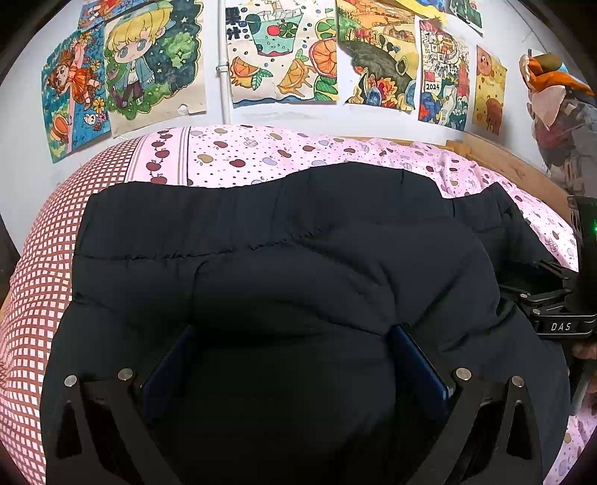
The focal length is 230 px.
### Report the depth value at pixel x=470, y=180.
It's about 304 mm away.

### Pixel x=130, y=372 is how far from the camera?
Depth: 60 mm.

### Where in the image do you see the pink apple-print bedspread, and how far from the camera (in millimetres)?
x=261, y=153, 270 mm

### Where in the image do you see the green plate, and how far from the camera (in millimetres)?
The camera can't see the green plate from here.

